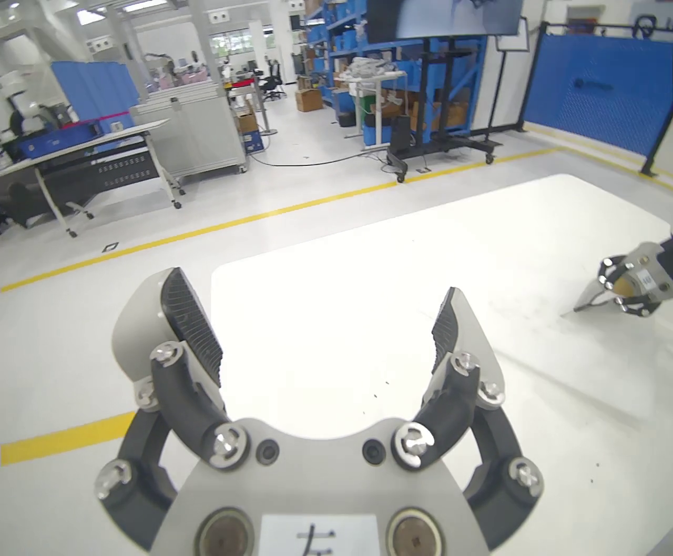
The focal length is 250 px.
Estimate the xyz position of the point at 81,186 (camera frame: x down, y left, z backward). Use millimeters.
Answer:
(-942, 2505, -2393)

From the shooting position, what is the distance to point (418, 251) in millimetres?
509

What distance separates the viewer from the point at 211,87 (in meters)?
2.500

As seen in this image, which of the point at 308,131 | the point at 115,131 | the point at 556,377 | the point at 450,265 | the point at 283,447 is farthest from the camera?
the point at 308,131

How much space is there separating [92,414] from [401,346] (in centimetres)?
153.2

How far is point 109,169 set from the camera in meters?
2.372

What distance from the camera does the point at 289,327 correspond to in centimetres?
41.4

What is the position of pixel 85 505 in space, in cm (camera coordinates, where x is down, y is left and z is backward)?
(87.6, 93.6, -84.6)

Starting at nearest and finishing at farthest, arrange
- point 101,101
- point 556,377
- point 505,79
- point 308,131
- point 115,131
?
point 556,377 → point 115,131 → point 505,79 → point 308,131 → point 101,101

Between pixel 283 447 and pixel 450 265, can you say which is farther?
pixel 450 265

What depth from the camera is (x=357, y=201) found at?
2.226m

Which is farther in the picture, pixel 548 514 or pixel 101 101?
pixel 101 101

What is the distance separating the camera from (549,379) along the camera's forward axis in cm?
30.8

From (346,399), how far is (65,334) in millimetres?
2069

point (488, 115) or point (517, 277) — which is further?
point (488, 115)

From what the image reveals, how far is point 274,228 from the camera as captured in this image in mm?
2079

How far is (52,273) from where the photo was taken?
2.026 m

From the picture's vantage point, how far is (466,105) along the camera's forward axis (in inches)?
109.91

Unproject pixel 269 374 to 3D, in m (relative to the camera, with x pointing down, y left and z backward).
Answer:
(0.138, 0.084, -0.361)

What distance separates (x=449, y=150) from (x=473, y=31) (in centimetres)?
111.7

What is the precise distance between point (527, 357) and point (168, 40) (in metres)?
3.820

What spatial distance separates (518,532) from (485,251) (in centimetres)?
42.4

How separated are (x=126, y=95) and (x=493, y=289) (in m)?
9.823
